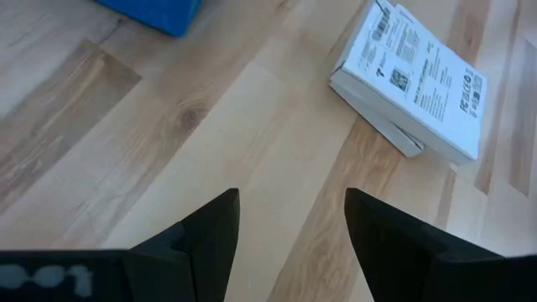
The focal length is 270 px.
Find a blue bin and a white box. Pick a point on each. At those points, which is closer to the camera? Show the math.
Blue bin: at (169, 15), depth ~ 16.0 cm
White box: at (399, 72), depth ~ 18.8 cm
Depths: 16.0 < 18.8
Closer to the camera: blue bin
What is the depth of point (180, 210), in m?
0.147
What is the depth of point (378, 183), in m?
0.194
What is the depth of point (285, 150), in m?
0.178
